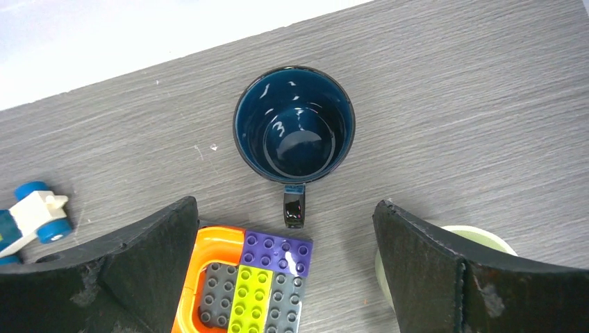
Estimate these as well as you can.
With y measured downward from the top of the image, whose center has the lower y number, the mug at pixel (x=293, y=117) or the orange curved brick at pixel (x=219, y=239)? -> the mug
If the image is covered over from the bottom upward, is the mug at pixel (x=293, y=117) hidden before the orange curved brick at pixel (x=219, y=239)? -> no
